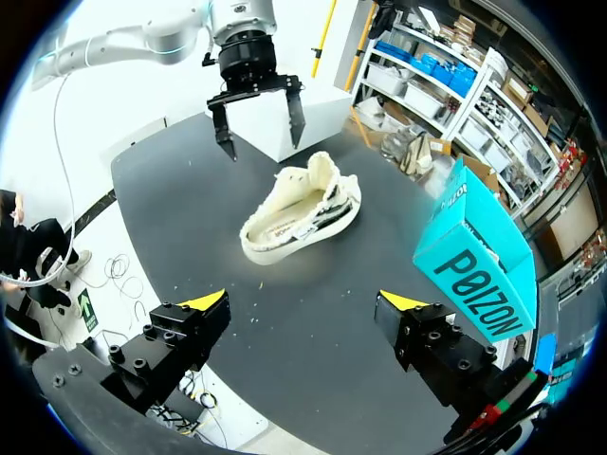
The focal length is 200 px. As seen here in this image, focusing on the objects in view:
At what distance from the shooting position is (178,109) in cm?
85.5

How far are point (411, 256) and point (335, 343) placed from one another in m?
0.252

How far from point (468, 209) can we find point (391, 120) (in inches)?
75.19

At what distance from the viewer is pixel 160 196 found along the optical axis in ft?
1.154

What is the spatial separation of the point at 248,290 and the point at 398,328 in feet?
0.847

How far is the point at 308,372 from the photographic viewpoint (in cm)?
24.1

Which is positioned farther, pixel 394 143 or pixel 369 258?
pixel 394 143

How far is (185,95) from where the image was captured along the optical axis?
0.821m

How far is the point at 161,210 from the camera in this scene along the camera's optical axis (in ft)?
1.099

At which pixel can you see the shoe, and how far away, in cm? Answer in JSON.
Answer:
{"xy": [298, 213], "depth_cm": 36.3}

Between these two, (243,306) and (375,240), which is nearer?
(243,306)

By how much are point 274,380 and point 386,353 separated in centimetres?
19.1

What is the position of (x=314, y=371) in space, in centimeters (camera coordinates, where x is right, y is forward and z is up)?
(1.5, 24.3, -22.0)

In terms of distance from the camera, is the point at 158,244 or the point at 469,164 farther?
the point at 469,164

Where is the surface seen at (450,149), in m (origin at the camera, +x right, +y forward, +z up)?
(1.457, 1.507, 0.759)

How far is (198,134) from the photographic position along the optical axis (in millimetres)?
484

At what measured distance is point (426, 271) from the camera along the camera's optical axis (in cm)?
36.8

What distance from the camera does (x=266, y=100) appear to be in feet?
1.215
